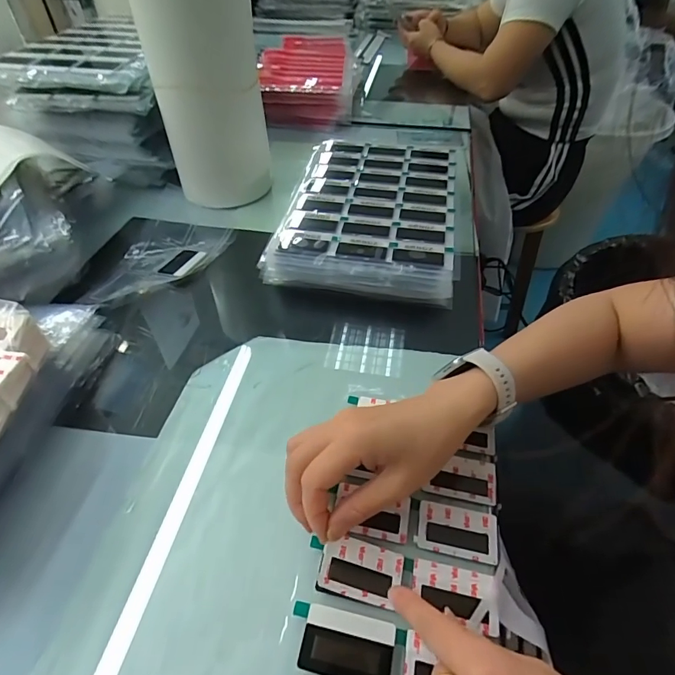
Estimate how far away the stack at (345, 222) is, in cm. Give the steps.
Edges: (259, 259), (454, 257)
Real span ≈ 25.3 cm
Span in pixels = √((454 - 259)² + (259 - 257)²) = 195 px
Focal length ≈ 430 px
Depth = focal length × real span / span in pixels = 430 × 25.3 / 195 = 55.8 cm
